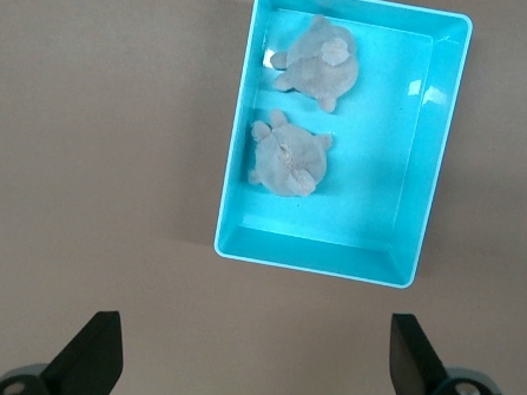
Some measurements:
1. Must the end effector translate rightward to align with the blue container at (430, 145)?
yes
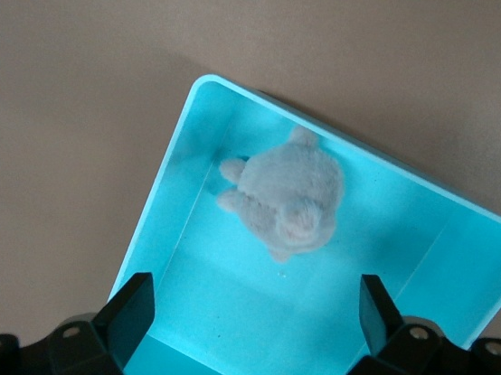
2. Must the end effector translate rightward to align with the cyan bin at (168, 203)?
no
